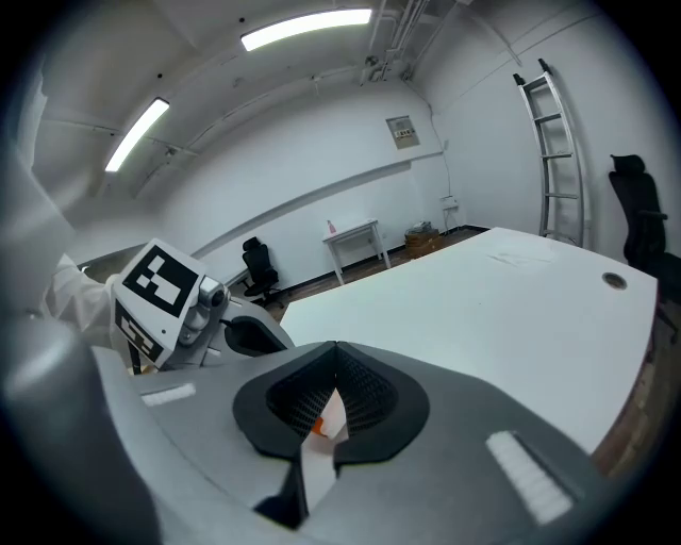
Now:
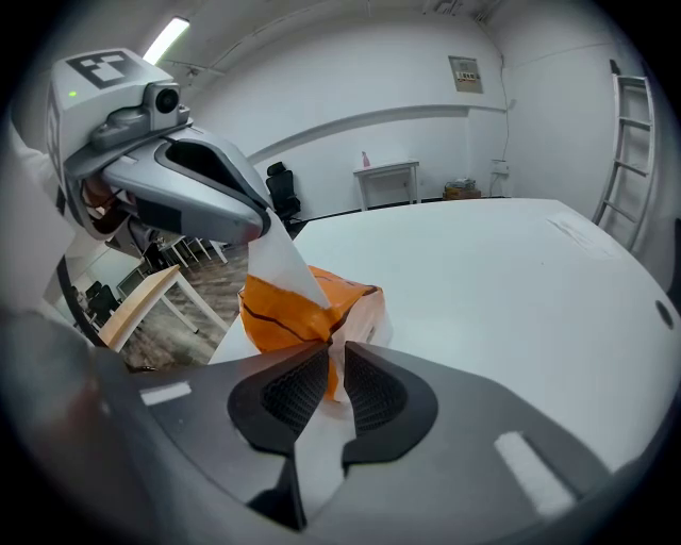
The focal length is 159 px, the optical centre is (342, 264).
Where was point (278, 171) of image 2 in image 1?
[253, 246]
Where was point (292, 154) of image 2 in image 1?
[264, 229]
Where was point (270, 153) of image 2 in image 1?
[245, 230]
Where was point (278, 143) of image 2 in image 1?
[251, 220]
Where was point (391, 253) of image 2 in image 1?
[356, 330]
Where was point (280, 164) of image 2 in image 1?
[254, 239]
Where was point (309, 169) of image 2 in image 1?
[281, 242]
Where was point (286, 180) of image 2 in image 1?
[262, 253]
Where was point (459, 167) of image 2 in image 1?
[413, 214]
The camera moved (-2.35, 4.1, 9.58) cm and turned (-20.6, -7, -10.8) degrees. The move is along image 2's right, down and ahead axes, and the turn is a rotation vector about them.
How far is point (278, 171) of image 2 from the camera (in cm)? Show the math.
In image 1: (253, 246)
Lens distortion: too large to triangulate
Depth ≈ 199.8 cm
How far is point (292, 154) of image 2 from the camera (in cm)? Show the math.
In image 1: (264, 229)
Lens distortion: too large to triangulate
Depth ≈ 187.4 cm
